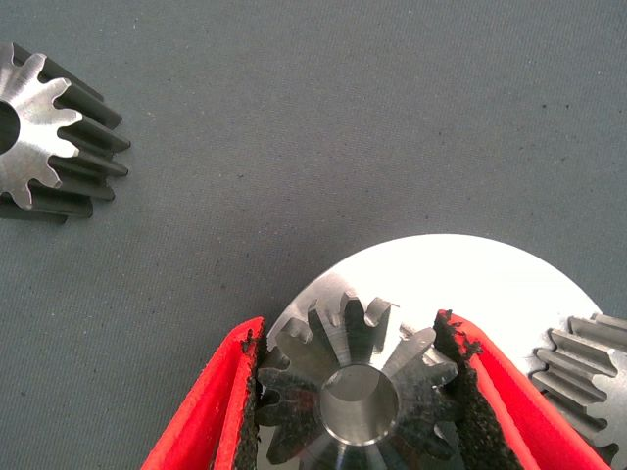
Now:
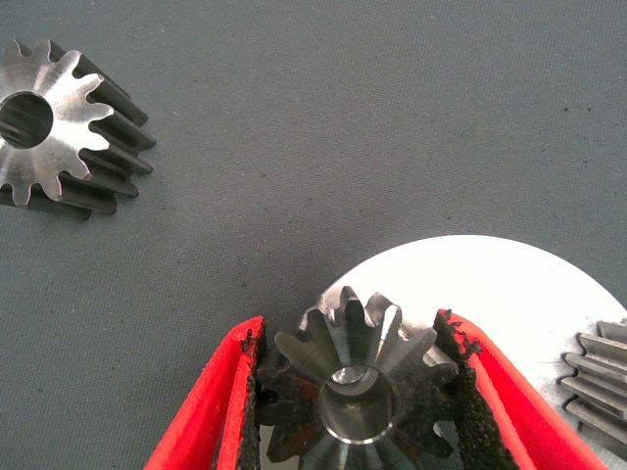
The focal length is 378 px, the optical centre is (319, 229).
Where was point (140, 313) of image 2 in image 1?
[120, 316]
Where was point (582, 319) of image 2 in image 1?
[554, 315]
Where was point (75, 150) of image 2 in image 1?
[45, 157]
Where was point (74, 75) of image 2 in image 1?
[40, 80]
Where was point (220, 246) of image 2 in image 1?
[199, 248]
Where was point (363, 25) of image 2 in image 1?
[340, 21]
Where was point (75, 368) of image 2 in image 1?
[57, 371]
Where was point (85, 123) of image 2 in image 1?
[53, 130]
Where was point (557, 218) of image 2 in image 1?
[534, 216]
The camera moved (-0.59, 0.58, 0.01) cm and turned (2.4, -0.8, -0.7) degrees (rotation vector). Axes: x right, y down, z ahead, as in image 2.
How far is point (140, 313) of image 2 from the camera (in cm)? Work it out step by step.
Match in image 1: (120, 316)
Lens distortion: small
With the camera's turn undone = (120, 316) rotated by (-2.4, 0.8, 0.7) degrees = (124, 330)
Shift in y = 330 - 313 = 17 px
Pixels from centre = 330 - 229 = 101 px
Depth = (focal length * move down - pixels from centre * move ahead) / shift = (378 * 0.58 - 101 * 0.01) / 17 = (219.24 - 1.01) / 17 = 218.23 / 17 = 12.8 cm
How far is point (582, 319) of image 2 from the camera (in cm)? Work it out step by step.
Match in image 1: (554, 315)
Lens distortion: small
With the camera's turn undone = (554, 315) rotated by (-2.4, 0.8, 0.7) degrees = (563, 336)
Shift in x = 563 - 582 = -19 px
Pixels from centre = 563 - 319 = 244 px
Depth = (focal length * move right - pixels from centre * move ahead) / shift = (378 * (-0.59) - 244 * 0.01) / (-19) = (-223.02 - 2.44) / (-19) = -225.46 / (-19) = 11.9 cm
